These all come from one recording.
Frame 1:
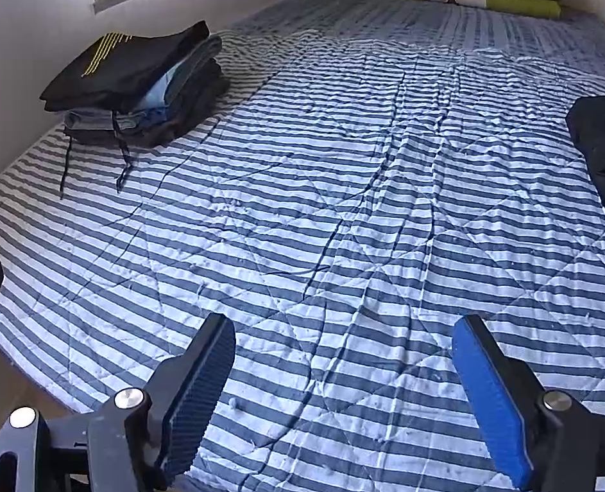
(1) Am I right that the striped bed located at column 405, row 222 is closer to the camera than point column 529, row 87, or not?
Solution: Yes
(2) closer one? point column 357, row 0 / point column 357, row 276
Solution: point column 357, row 276
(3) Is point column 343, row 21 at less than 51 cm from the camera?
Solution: No
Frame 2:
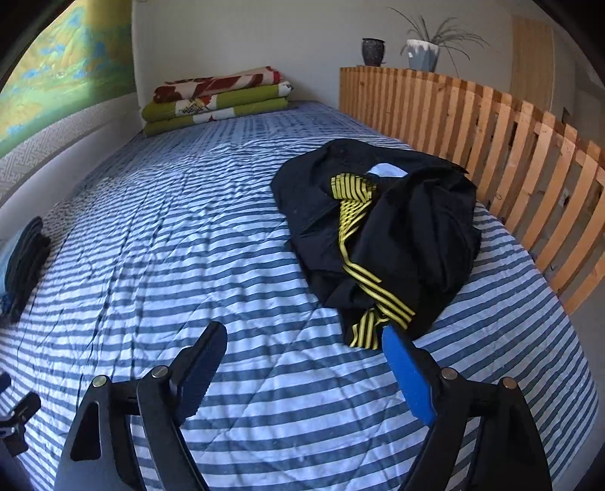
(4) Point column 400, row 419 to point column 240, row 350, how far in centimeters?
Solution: 15.8
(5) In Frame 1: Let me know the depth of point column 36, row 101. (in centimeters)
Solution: 64.4
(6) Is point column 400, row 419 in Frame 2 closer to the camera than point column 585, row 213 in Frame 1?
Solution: Yes
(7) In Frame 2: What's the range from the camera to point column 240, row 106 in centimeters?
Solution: 102.8
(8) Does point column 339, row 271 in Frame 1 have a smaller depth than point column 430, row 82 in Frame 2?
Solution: Yes
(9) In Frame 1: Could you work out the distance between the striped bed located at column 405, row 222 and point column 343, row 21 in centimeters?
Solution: 90.9
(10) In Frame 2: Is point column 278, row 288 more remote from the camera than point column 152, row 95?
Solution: No
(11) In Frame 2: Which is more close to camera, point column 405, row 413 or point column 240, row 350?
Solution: point column 405, row 413
